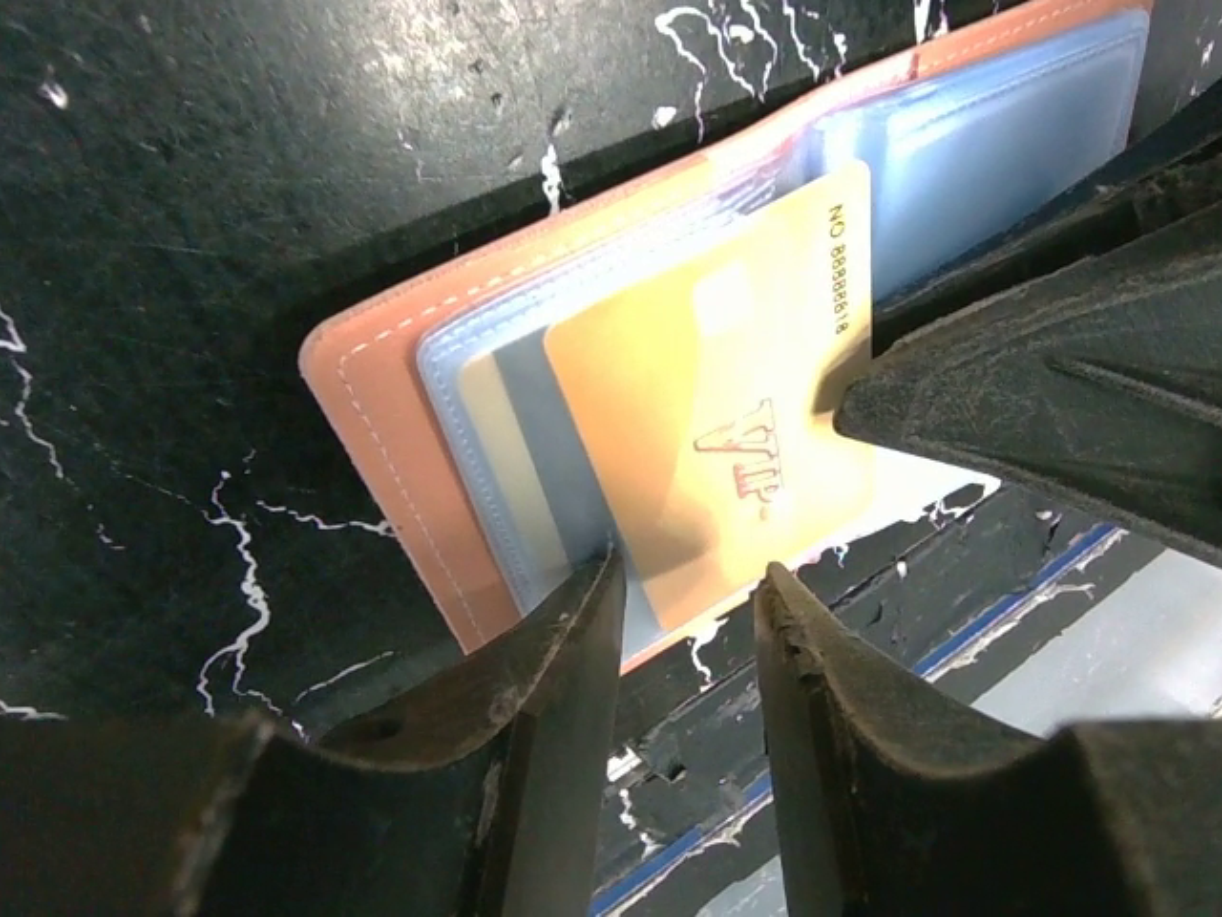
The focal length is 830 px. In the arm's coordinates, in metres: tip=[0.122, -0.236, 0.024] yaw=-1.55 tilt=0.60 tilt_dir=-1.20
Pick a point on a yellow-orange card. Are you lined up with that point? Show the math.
Yellow-orange card: pixel (705, 363)
Spot straight below the gripper: (661, 543)
Offset right in the picture ~ 0.009 m
Offset up in the picture ~ 0.036 m
Picture right, in the arm's axes = (cos(yaw), sin(yaw)) = (cos(-1.55), sin(-1.55)) = (0.021, -1.000)
Picture up, in the arm's axes = (-sin(yaw), cos(yaw)) = (1.000, 0.021)
Move = offset right * picture right + offset up * picture up = 0.009 * (0.021, -1.000) + 0.036 * (1.000, 0.021) = (0.036, -0.008) m
New position = tip + move = (0.122, -0.236) + (0.036, -0.008) = (0.158, -0.244) m
Distance to move = sqrt(0.036**2 + (-0.008)**2) = 0.037 m
Lined up (within 0.02 m)? 0.037 >= 0.02, so no
